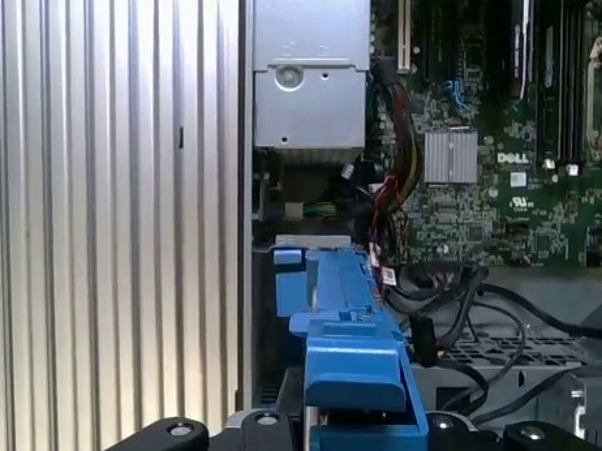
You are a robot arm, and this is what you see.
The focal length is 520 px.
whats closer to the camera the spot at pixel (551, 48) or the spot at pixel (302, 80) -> spot at pixel (302, 80)
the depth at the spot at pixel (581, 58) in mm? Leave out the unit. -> 426
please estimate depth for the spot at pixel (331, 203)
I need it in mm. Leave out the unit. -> 384
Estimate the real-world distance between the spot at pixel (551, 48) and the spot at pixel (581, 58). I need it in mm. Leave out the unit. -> 33
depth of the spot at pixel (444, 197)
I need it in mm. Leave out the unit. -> 437
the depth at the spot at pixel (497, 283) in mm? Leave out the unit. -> 451
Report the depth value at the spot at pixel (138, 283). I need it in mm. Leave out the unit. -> 458
